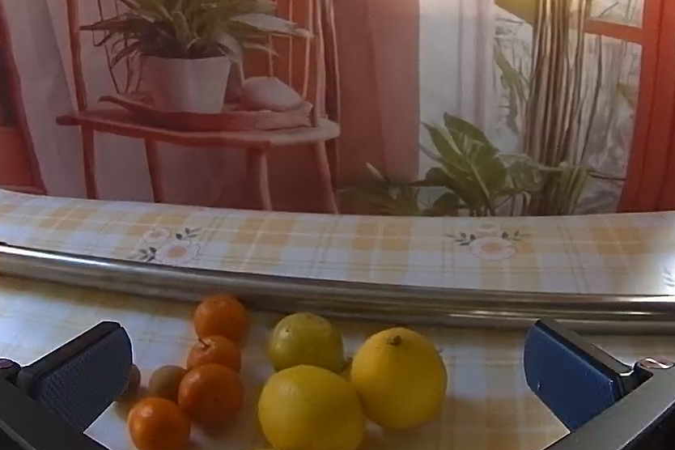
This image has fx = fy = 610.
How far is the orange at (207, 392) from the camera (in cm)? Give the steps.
Physical span ≈ 3.7 cm
Opposite edges: (184, 377), (237, 412)
Apparent span = √((237 − 184)² + (412 − 377)²) = 64 px
Distance = focal length × physical span / apparent span = 610 × 3.7 / 64 = 35.3 cm
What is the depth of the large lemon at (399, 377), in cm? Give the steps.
Physical span ≈ 5.0 cm
Opposite edges: (359, 397), (440, 358)
Apparent span = √((440 − 359)² + (397 − 358)²) = 90 px
Distance = focal length × physical span / apparent span = 610 × 5.0 / 90 = 33.9 cm
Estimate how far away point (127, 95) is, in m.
0.893
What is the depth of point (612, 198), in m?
0.752
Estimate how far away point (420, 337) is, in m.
0.331
